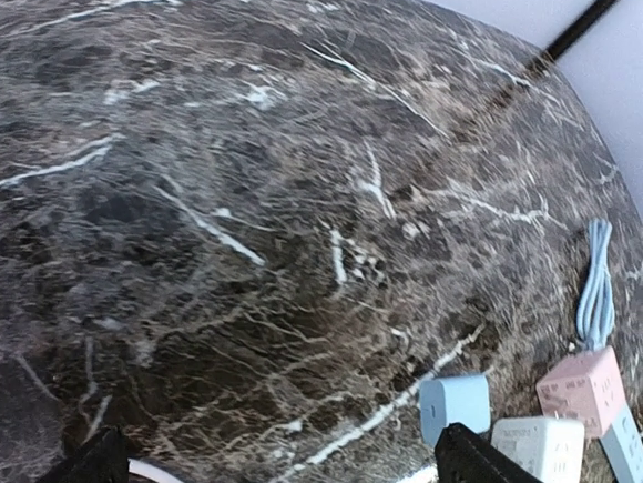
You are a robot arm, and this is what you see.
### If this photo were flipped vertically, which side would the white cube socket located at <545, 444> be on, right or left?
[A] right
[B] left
A

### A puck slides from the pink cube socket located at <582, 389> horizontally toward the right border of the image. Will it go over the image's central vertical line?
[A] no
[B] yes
A

